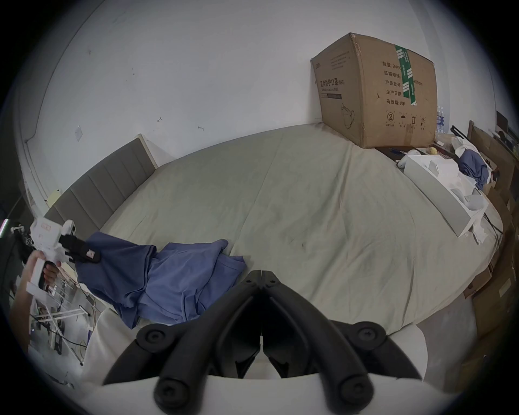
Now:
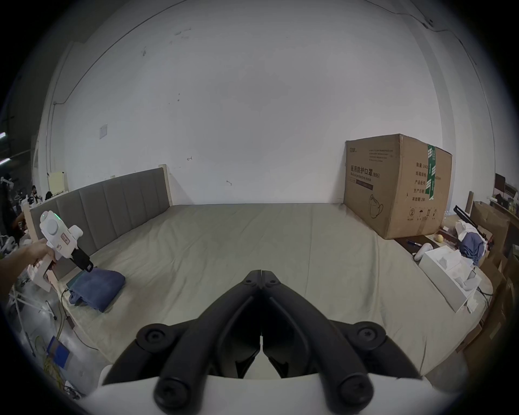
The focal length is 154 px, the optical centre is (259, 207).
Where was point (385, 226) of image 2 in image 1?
[361, 133]
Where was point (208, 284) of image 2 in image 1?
[172, 215]
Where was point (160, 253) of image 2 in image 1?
[143, 206]
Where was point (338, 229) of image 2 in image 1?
[308, 143]
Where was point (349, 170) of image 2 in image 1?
[319, 87]
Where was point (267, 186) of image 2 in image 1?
[238, 121]
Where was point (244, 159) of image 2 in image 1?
[208, 102]
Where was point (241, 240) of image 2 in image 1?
[208, 173]
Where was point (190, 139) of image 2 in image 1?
[154, 103]
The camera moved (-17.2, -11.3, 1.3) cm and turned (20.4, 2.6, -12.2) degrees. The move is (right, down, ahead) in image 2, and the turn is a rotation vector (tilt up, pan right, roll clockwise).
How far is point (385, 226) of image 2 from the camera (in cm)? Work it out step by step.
Same point in image 1: (361, 133)
Lens distortion: too large to triangulate
Estimated depth ≈ 58.1 cm
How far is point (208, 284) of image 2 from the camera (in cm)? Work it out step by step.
Same point in image 1: (172, 215)
Lens distortion: too large to triangulate
Estimated depth ≈ 41.3 cm
